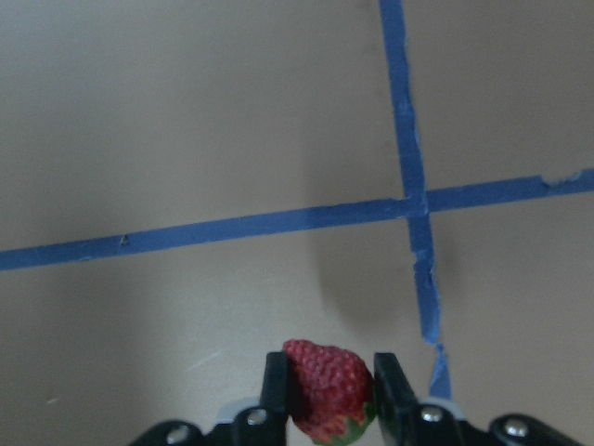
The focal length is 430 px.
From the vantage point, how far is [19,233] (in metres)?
0.213

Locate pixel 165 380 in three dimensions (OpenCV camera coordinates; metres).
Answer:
(-0.064, 0.075, 0.207)

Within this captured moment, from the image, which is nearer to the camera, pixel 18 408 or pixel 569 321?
pixel 569 321

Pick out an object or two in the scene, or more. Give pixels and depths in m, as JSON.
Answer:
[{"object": "strawberry", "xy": [329, 390], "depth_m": 0.143}]

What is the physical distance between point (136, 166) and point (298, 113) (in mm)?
81

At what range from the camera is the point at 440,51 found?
187 mm

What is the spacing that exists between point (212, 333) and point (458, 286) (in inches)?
4.51

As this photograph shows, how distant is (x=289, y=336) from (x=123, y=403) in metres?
0.089

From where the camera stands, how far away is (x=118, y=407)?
8.27 inches

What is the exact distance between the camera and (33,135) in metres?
0.210

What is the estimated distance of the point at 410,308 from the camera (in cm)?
19.3

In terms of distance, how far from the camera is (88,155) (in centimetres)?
20.7

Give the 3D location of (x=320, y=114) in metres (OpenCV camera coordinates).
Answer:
(0.010, -0.049, 0.194)

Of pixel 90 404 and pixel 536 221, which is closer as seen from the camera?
pixel 536 221

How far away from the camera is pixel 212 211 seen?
20.1 centimetres

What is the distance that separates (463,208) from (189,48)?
14.4cm

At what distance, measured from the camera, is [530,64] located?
18.4cm
